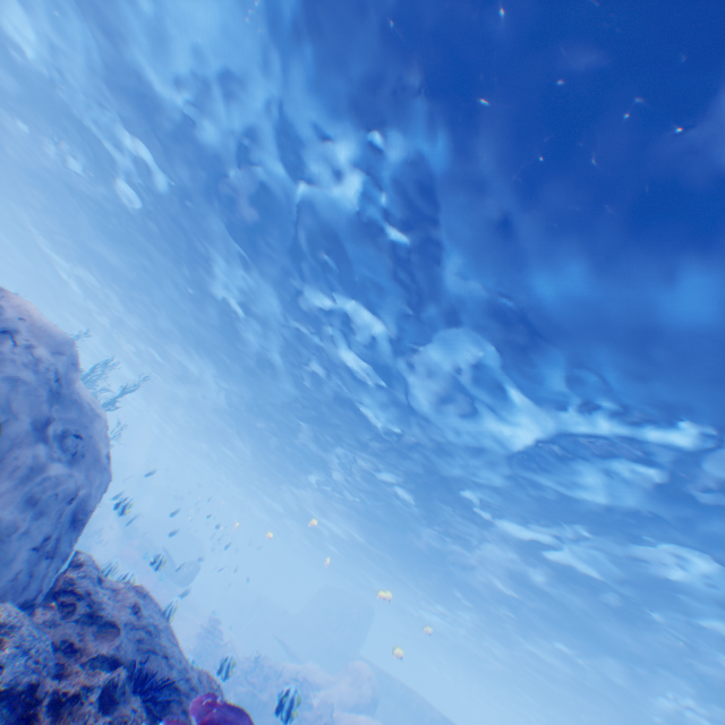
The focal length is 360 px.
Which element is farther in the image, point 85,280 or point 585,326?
point 85,280

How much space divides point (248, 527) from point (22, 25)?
6927 cm

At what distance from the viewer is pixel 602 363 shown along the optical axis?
29.3ft

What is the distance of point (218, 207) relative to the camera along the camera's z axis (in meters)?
13.0

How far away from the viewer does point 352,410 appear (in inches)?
679

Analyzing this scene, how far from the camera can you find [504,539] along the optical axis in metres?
17.4

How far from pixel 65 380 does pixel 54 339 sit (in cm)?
69

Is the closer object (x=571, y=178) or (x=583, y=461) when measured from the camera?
(x=571, y=178)

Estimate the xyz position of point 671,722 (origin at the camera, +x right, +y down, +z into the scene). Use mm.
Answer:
(17630, 20541, 20703)

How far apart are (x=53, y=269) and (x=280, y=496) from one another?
1089 inches

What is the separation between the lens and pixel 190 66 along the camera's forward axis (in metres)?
9.79

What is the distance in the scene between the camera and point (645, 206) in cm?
655

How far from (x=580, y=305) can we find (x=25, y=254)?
40.2 m

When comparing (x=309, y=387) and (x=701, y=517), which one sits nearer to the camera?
(x=701, y=517)

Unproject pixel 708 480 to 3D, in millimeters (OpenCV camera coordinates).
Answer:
(9017, 3084, 9445)

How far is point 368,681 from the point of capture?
75.5ft

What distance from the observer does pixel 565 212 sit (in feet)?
23.9

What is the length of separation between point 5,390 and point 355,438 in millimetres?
15447

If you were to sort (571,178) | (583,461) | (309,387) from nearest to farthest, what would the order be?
(571,178), (583,461), (309,387)

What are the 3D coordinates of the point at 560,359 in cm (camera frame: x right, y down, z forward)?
(518, -7, 950)

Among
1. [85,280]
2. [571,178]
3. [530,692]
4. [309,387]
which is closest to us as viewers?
[571,178]

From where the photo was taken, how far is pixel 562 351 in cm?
931

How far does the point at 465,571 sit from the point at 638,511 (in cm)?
1433
